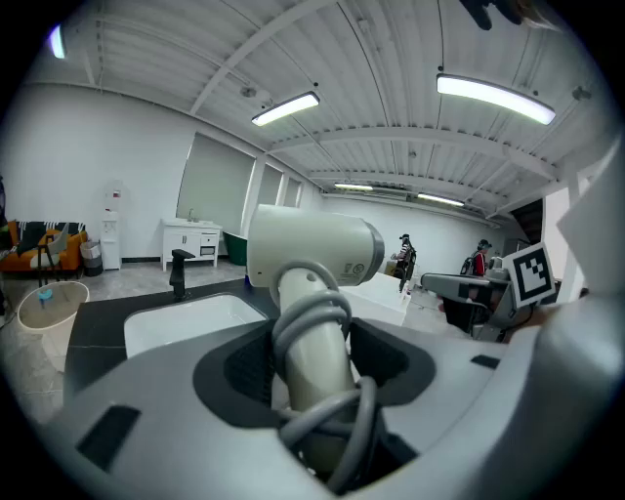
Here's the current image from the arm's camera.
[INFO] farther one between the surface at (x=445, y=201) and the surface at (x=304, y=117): The surface at (x=445, y=201)
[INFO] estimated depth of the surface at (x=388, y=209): 4.13 m
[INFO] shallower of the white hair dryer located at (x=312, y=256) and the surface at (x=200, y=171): The white hair dryer located at (x=312, y=256)
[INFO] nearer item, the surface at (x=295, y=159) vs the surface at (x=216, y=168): The surface at (x=216, y=168)
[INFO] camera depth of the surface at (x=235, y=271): 2.47 m
